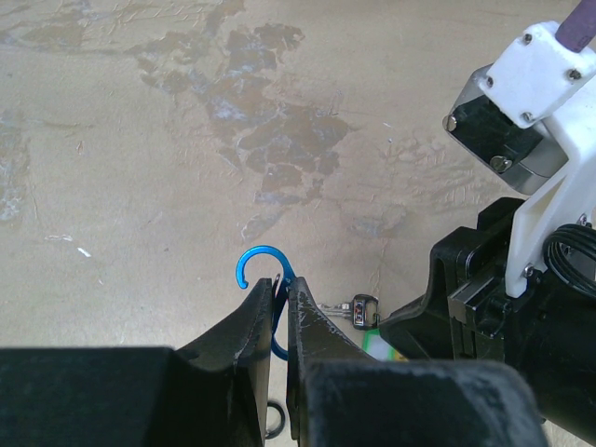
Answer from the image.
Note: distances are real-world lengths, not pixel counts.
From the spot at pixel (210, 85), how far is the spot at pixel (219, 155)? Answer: 5.5 cm
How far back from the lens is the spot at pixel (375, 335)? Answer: 25.1 cm
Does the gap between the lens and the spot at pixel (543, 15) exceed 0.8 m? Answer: no
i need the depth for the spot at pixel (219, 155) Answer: 26.0 cm
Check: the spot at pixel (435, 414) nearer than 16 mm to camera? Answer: no
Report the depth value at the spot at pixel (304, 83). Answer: 27.7 cm
